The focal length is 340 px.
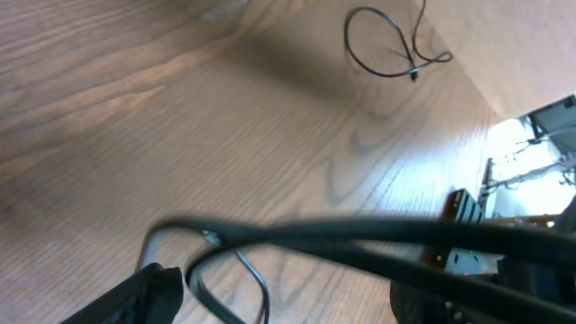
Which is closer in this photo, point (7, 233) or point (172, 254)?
point (7, 233)

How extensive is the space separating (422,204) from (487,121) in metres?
0.39

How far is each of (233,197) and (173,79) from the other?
13.1cm

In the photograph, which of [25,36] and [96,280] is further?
[25,36]

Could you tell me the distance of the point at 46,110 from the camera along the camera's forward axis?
26.4 cm

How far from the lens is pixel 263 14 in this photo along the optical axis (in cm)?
45.0

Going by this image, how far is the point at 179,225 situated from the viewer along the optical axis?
0.29 m

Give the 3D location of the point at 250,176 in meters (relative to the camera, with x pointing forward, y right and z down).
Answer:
(0.353, -0.038, 0.015)

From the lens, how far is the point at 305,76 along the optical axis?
17.96 inches

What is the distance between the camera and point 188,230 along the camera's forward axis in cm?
29.8

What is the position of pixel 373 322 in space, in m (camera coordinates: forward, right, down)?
(0.381, 0.096, 0.180)

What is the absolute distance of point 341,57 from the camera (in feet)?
1.70

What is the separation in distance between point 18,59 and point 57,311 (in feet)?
0.63

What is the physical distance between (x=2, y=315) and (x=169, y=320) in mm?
190

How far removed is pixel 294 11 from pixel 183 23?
18.7 cm

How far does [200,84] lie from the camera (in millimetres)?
355

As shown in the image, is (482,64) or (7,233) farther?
(482,64)

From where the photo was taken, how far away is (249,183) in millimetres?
350

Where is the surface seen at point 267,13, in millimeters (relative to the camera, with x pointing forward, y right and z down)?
(455, -27, -199)

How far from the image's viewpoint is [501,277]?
1.130 ft

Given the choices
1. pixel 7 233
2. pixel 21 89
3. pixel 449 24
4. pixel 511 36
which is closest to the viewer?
pixel 7 233

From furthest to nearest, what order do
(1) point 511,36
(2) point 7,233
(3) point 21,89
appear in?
(1) point 511,36 → (3) point 21,89 → (2) point 7,233

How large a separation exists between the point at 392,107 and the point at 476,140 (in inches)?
10.45
